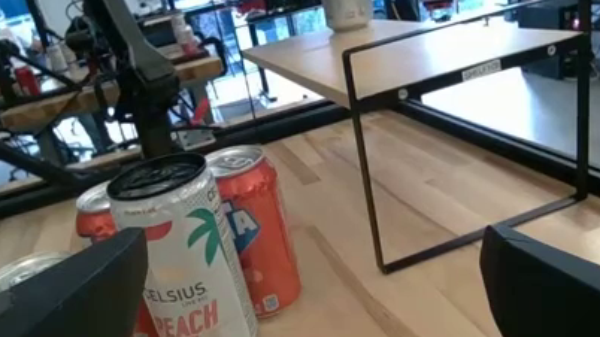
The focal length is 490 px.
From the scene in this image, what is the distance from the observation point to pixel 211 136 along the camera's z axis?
777 millimetres

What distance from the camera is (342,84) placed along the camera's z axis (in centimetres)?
37.9

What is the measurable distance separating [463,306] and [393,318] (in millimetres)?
49

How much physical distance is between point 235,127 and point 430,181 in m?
0.366

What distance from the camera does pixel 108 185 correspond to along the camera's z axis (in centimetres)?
24.3

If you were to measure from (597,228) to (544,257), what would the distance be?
1.175 feet

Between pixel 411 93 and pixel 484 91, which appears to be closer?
pixel 411 93

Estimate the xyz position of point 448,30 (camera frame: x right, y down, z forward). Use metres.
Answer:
(0.146, -0.137, 0.486)

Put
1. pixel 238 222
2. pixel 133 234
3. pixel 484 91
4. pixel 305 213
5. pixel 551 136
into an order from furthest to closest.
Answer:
pixel 484 91 → pixel 551 136 → pixel 305 213 → pixel 238 222 → pixel 133 234

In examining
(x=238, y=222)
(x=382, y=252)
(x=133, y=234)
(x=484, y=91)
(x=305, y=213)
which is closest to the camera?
(x=133, y=234)

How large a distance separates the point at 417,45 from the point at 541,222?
0.620 feet

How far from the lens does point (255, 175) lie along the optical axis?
331 mm

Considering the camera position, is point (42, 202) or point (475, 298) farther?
point (42, 202)

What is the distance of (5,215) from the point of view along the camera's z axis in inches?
27.50

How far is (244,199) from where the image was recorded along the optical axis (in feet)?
1.072

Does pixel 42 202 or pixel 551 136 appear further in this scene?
pixel 551 136

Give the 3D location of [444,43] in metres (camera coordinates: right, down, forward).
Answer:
(0.126, -0.110, 0.432)

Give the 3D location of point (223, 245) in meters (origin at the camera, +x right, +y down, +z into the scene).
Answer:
(-0.041, 0.040, 0.252)

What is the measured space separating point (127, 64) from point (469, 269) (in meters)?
0.523

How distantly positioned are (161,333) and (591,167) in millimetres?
408

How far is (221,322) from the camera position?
0.852 feet

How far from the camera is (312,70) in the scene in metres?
0.449

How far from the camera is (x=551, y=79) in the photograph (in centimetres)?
310.6
